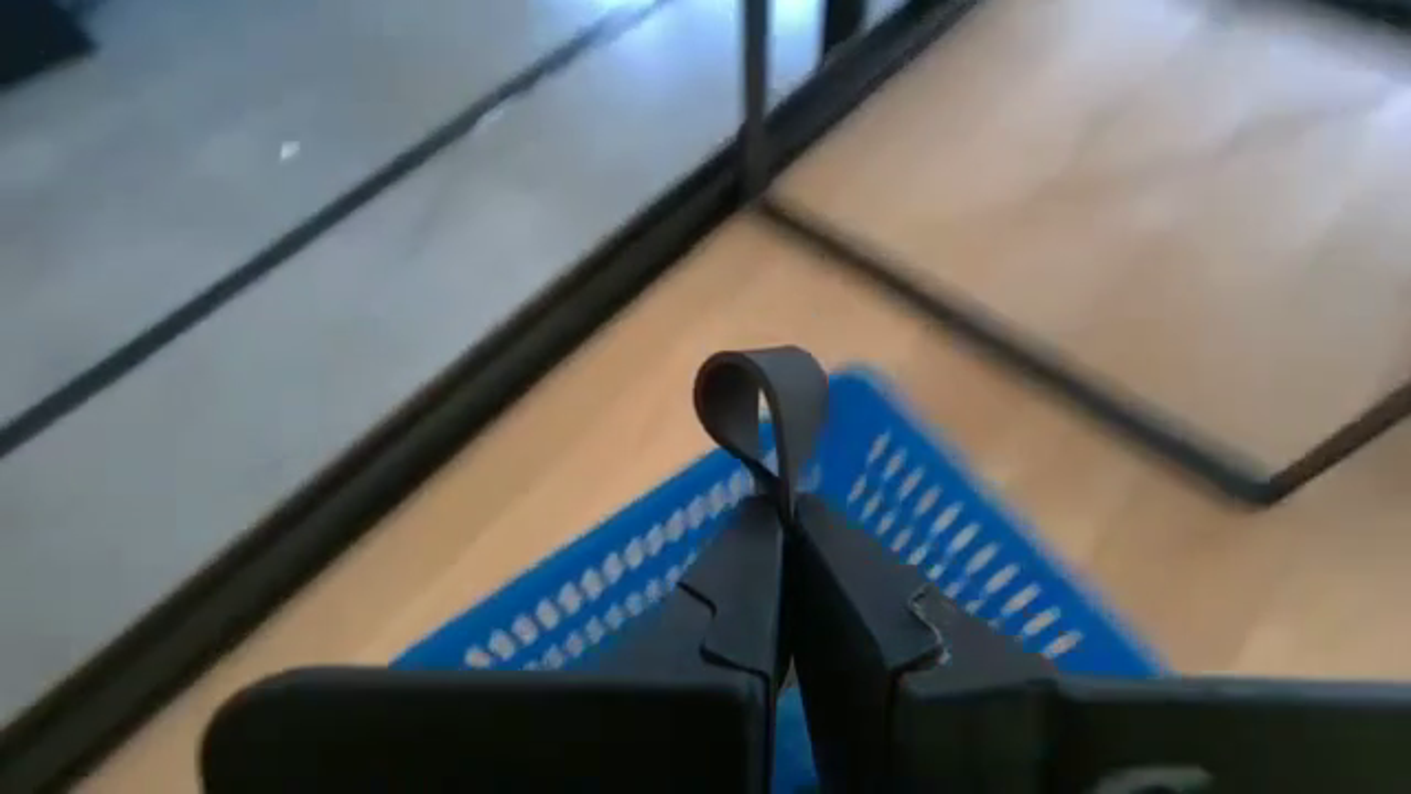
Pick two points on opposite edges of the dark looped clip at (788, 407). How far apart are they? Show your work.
Actual size ≈ 2.0 cm
Opposite edges: (735, 454), (825, 376)
Size in the image = √((825 - 735)² + (454 - 376)²) = 119 px
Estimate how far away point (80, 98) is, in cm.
184.9
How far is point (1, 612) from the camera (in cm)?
113.6
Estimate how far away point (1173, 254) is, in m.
0.295
